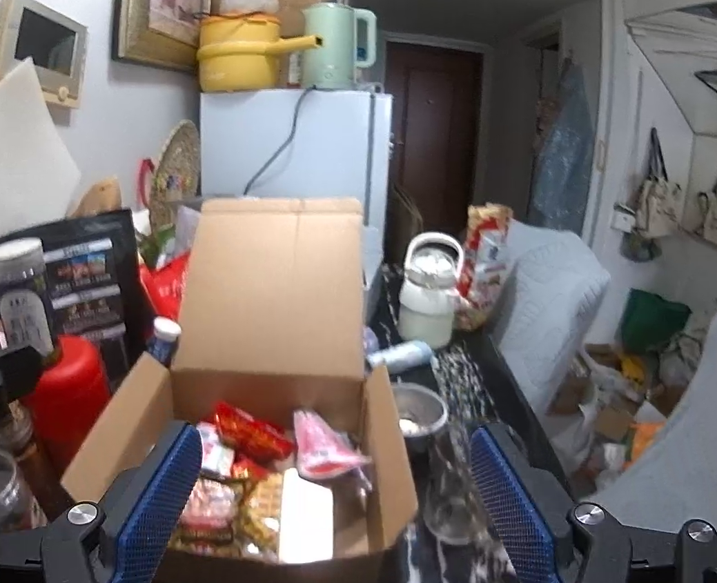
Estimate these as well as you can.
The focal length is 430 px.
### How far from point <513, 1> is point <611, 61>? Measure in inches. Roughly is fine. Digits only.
36

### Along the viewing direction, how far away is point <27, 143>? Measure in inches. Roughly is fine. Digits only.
18

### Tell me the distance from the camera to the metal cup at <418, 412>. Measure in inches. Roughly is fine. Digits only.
21

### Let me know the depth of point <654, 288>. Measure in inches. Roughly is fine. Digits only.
75

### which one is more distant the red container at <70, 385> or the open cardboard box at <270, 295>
open cardboard box

